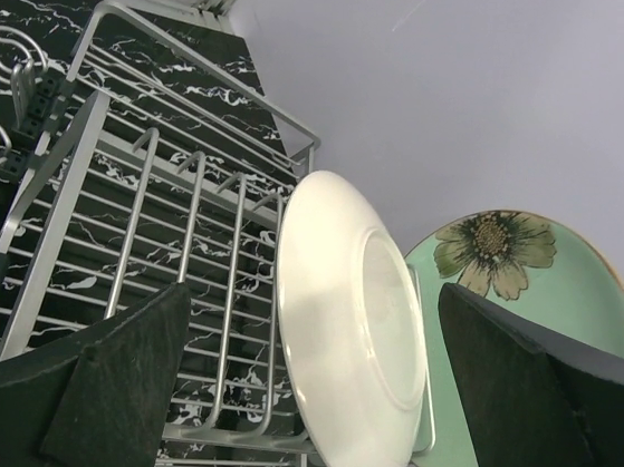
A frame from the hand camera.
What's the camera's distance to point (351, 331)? Around 9.1 inches
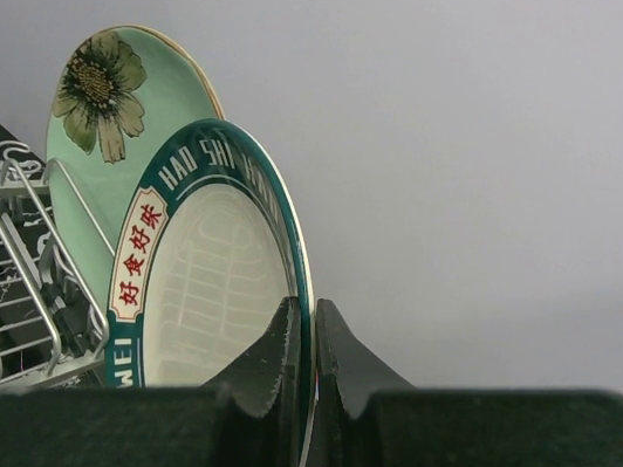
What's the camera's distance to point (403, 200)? Around 18.8 inches
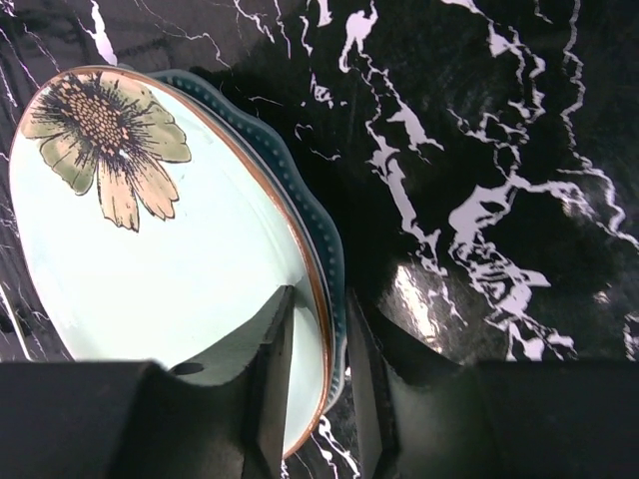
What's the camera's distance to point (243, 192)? Around 5.6 inches
